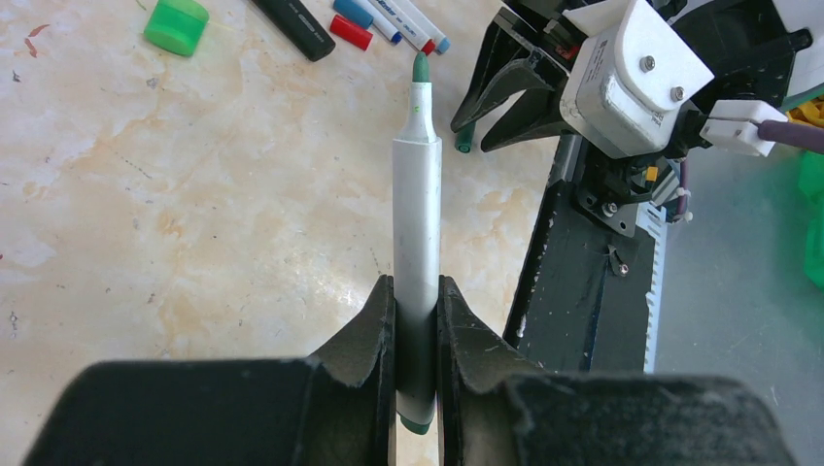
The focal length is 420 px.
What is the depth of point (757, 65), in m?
0.28
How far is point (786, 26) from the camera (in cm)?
27.1
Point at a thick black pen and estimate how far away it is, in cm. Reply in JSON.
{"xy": [298, 33], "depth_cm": 28.1}
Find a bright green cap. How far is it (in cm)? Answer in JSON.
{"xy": [179, 19], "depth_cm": 24.3}
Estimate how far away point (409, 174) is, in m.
0.10
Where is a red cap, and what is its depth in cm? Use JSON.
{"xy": [344, 28], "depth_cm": 30.5}
